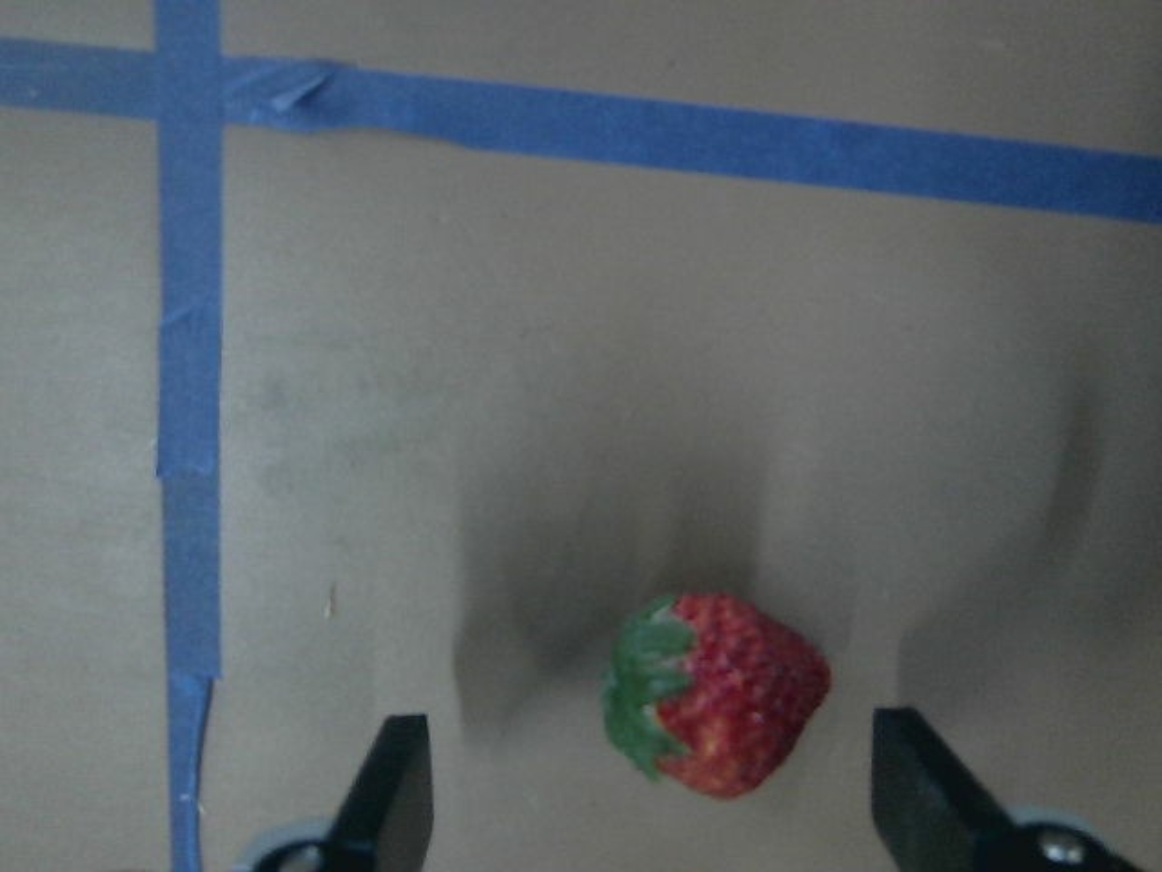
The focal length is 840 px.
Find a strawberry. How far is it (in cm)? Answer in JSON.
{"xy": [712, 694], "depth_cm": 12.7}
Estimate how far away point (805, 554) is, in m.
0.149
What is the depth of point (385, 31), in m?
0.127
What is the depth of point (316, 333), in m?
0.139
